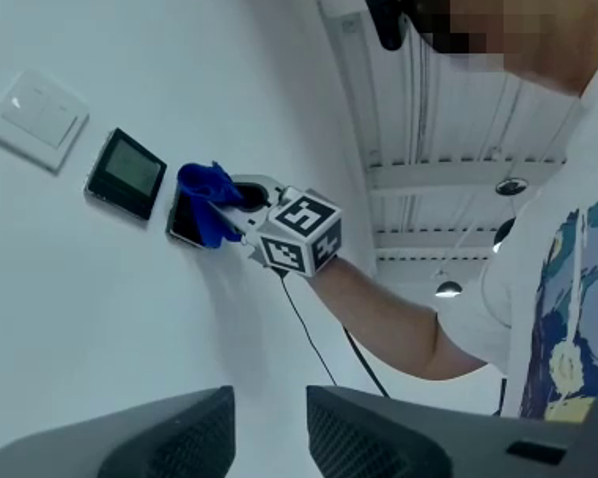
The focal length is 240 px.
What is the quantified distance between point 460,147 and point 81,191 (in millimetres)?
2930

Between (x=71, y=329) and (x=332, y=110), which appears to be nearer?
(x=71, y=329)

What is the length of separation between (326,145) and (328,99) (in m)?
0.400

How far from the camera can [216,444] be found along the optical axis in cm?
6.7

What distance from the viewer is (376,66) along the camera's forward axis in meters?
1.623

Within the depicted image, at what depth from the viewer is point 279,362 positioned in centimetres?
59.2

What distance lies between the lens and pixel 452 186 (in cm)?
239.3

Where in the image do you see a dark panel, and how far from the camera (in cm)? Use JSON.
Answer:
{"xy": [181, 219], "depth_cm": 32.4}

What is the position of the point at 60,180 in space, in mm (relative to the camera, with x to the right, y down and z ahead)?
(-241, -70, 174)

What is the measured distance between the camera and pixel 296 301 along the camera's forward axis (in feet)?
2.340

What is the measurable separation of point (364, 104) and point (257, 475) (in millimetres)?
2444

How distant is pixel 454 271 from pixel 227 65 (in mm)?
4921

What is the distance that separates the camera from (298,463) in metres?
0.658

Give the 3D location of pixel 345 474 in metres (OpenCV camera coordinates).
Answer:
(0.020, 0.083, 0.062)

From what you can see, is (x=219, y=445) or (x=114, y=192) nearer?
(x=219, y=445)

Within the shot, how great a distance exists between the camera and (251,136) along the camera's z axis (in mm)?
555

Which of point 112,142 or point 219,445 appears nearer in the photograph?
point 219,445

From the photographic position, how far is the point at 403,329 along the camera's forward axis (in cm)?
31.4
